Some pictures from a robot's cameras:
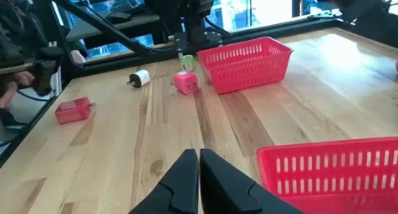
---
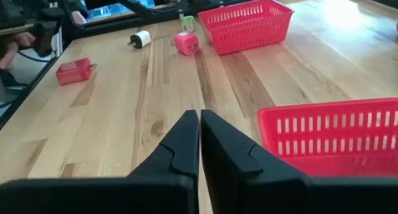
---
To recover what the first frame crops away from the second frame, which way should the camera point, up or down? down
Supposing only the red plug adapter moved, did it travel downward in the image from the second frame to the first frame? yes
